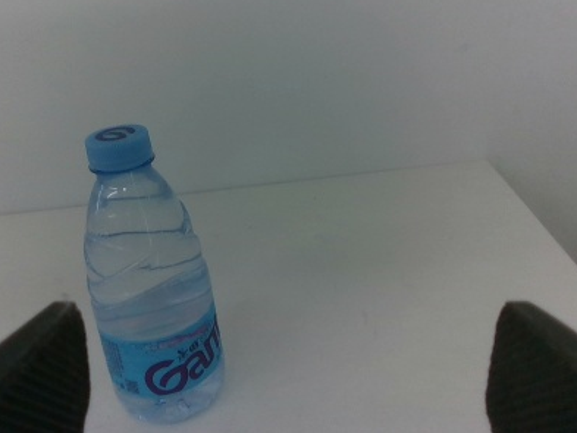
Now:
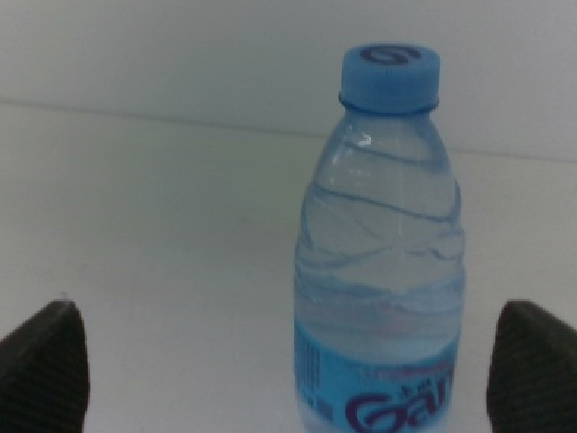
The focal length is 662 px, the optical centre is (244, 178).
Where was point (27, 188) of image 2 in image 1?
out of view
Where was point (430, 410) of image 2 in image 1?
[205, 364]
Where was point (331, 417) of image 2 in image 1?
[137, 391]
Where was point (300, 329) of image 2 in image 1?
[103, 334]
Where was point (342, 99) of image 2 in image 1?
[91, 168]
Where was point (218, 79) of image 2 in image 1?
[19, 171]
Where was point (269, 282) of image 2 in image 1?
[89, 321]
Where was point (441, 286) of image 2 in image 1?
[188, 276]
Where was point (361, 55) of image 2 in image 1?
[96, 137]
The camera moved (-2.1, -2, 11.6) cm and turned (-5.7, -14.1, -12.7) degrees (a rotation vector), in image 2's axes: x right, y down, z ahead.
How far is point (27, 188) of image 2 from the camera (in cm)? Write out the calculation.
Same point in image 1: out of view, so can't triangulate
Depth by eye ~ 49.0 cm
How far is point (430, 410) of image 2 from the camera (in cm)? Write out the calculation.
Same point in image 1: (205, 364)
Lens distortion: small
Without the rotation = (205, 364) rotated by (5.7, 14.1, 12.7) degrees = (335, 301)
Disparity in y = 301 - 410 = -109 px
Pixels from centre = 301 - 178 = 123 px
Depth = (focal length * move down - pixels from centre * move ahead) / disparity = (662 * (-2) - 123 * 11.6) / (-109) = (-1324 - 1426.8) / (-109) = -2750.8 / (-109) = 25.2 cm
